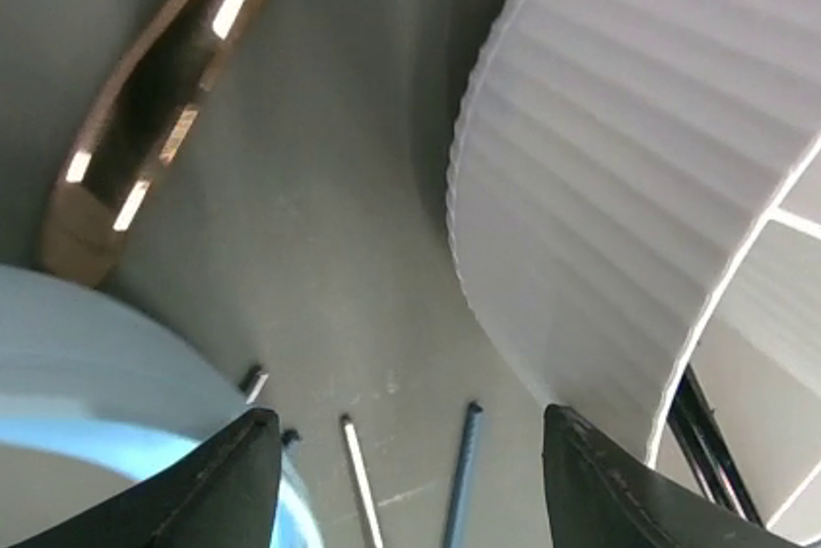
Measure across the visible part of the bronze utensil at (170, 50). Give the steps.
Actual span ≈ 1.6 cm
Edges: (138, 31), (213, 75)
Apparent span = √((213 - 138)² + (75 - 31)²) = 87 px
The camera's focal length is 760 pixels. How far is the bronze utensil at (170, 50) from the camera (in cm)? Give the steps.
Distance from the camera = focal length × actual span / apparent span = 760 × 1.6 / 87 = 14.0 cm
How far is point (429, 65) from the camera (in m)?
0.172
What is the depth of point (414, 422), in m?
0.243
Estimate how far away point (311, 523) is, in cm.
17.4
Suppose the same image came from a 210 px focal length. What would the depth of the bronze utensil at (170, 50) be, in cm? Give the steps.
Distance from the camera = focal length × actual span / apparent span = 210 × 1.6 / 87 = 3.9 cm
